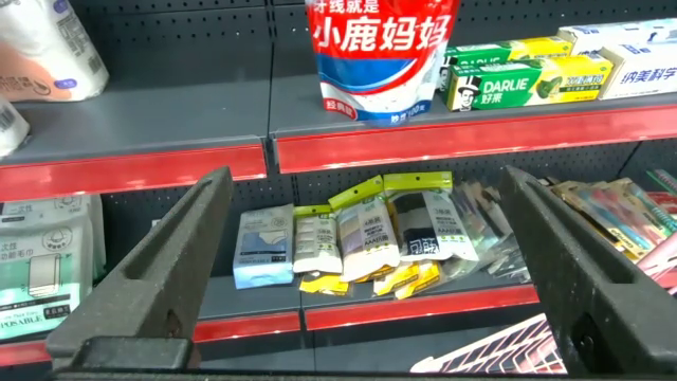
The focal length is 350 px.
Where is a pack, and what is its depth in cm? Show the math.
Location: (379, 37)
Edges: (316, 62), (441, 62)
Span in pixels = 441 - 316 = 125 px
Physical span ≈ 12.5 cm
Distance from the camera = focal length × physical span / span in pixels = 350 × 12.5 / 125 = 35.0 cm
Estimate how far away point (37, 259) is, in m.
0.668
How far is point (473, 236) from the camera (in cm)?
73.7
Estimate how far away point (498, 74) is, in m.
0.375
